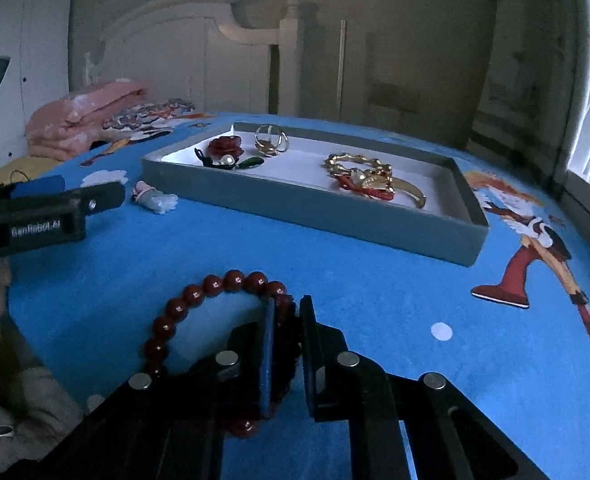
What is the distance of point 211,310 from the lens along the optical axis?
133 mm

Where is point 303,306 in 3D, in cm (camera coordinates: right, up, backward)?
(0.4, -2.6, -10.9)

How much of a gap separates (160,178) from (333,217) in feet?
0.514

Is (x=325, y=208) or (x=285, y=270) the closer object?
(x=285, y=270)

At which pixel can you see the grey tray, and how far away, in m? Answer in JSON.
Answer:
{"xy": [306, 205], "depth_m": 0.191}

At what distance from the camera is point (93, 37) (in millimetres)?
1054

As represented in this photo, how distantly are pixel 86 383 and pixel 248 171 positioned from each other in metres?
0.242

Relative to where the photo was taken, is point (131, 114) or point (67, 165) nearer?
point (67, 165)

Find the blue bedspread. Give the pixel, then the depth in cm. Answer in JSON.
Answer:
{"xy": [373, 291], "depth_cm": 15.0}

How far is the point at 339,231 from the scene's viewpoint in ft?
0.632

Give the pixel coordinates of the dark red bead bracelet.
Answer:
[211,286]

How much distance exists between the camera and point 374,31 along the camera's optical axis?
75.1 centimetres

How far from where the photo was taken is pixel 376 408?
2.18 inches

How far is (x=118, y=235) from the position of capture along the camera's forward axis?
0.180 meters

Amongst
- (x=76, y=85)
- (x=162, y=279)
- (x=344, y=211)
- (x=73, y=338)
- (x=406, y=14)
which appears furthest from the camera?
(x=76, y=85)

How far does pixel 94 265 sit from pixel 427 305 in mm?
209

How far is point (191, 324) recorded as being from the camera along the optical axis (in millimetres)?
124

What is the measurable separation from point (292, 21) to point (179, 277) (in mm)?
1021

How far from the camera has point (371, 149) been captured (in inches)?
12.41

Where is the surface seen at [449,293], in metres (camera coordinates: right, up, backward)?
(0.095, -0.033, -0.151)
